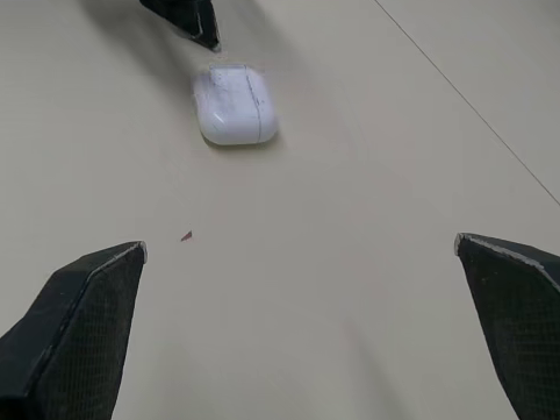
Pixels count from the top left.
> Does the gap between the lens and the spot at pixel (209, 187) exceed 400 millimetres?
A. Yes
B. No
B
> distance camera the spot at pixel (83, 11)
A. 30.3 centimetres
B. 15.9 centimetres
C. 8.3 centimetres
A
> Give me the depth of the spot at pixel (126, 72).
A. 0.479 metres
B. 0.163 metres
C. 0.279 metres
C
